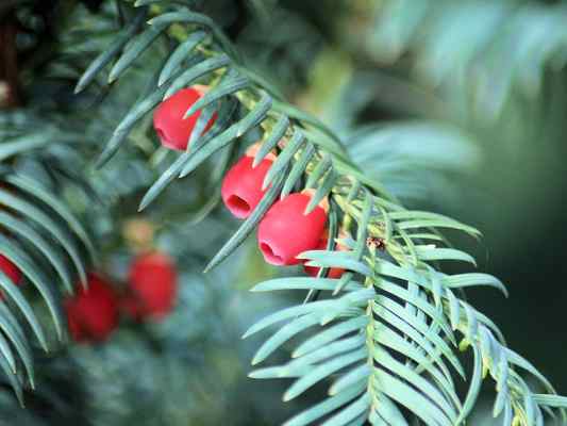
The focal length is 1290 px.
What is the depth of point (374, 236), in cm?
18.2
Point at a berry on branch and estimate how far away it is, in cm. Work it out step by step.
Position in the image: (246, 183)
Edge pixels: (233, 214), (259, 144)
Size in the image = √((259 - 233)² + (214 - 144)²) = 75 px
Real size ≈ 1.1 cm
Depth = focal length × real size / size in the image = 1290 × 1.1 / 75 = 18.9 cm
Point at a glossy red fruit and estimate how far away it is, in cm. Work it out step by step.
Position in the image: (290, 229)
Edge pixels: (265, 259), (311, 195)
Size in the image = √((311 - 265)² + (259 - 195)²) = 79 px
Real size ≈ 1.1 cm
Depth = focal length × real size / size in the image = 1290 × 1.1 / 79 = 18.0 cm
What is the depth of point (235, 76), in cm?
18.8
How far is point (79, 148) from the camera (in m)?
0.22
